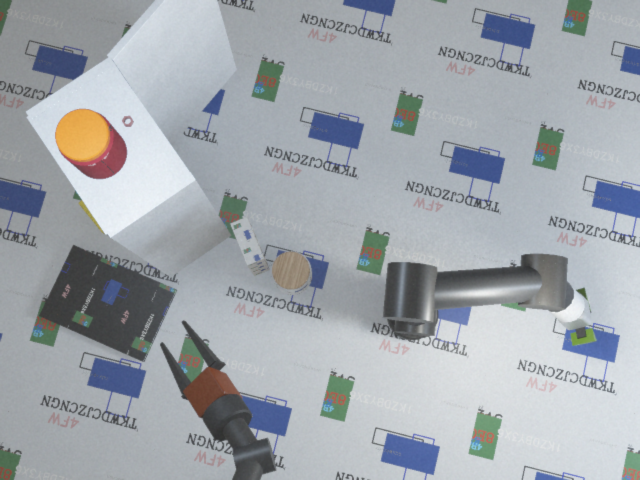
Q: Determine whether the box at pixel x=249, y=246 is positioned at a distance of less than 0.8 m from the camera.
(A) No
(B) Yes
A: (A) No
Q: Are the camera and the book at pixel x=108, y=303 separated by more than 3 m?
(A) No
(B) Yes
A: (A) No
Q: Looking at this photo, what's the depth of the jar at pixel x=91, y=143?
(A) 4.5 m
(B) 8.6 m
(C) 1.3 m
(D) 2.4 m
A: (C) 1.3 m
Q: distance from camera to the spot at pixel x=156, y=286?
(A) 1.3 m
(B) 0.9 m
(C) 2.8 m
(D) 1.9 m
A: (D) 1.9 m
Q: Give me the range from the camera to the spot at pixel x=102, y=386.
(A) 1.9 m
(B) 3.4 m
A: (A) 1.9 m
